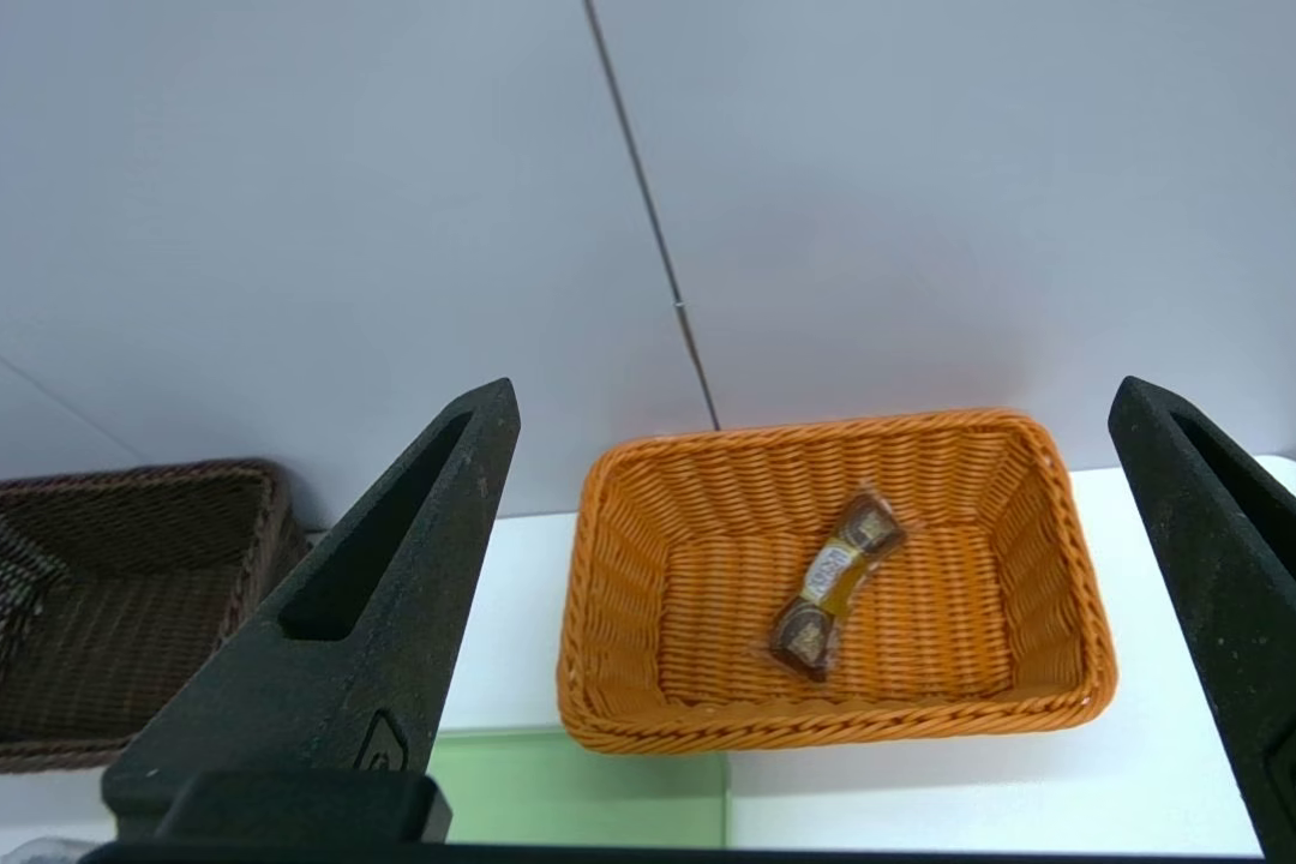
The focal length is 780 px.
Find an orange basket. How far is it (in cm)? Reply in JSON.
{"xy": [834, 727], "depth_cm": 39.3}
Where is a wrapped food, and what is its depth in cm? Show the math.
Pixel: (838, 583)
Endpoints: (791, 666), (884, 499)
Size in pixels = √((884 - 791)² + (666 - 499)²) = 191 px
True size ≈ 11.9 cm
Distance from the camera = focal length · true size / size in pixels = 780 · 11.9 / 191 = 48.6 cm
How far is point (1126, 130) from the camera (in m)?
0.348
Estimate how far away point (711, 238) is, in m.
0.390
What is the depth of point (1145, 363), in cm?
46.9
